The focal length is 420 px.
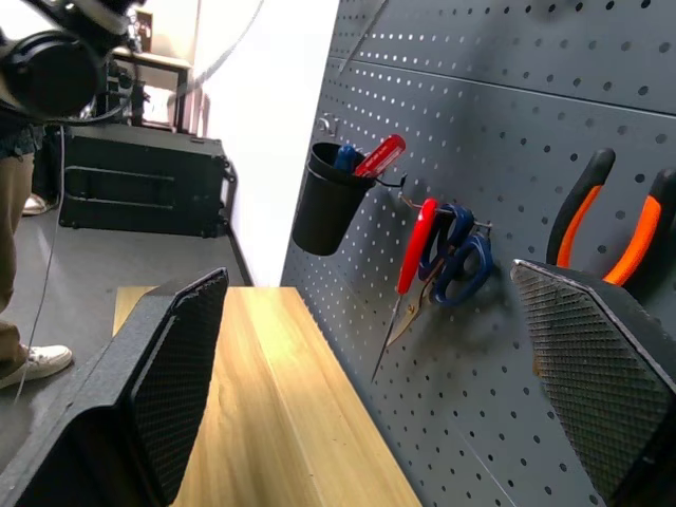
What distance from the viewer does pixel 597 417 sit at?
2.89 inches

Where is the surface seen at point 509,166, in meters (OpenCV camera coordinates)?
(0.142, -0.069, 0.340)

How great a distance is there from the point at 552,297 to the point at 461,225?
260 millimetres

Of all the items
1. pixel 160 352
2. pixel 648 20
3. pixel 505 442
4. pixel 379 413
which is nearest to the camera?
pixel 160 352

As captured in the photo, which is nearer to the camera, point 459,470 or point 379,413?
point 459,470

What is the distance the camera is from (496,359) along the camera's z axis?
1.139 ft

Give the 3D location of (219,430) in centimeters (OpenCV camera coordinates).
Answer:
(-12.3, 19.0, 44.2)

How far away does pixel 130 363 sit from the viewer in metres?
0.061

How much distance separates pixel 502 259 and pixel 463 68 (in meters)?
0.187

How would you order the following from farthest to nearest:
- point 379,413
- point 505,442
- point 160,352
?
1. point 379,413
2. point 505,442
3. point 160,352

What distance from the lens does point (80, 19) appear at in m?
0.299

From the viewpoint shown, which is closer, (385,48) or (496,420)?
(496,420)

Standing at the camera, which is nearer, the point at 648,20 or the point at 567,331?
the point at 567,331

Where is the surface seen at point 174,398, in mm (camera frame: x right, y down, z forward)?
(-27, 25, 70)

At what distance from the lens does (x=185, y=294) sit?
7.8 centimetres

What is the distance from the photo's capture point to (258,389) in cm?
51.1

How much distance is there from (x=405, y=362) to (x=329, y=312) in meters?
0.210

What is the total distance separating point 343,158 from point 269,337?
11.65 inches

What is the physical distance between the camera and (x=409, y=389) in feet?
1.514

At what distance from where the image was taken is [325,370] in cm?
57.4

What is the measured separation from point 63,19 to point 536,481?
0.485 metres

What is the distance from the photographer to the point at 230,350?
56.5 cm

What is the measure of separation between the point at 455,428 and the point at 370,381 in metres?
0.162
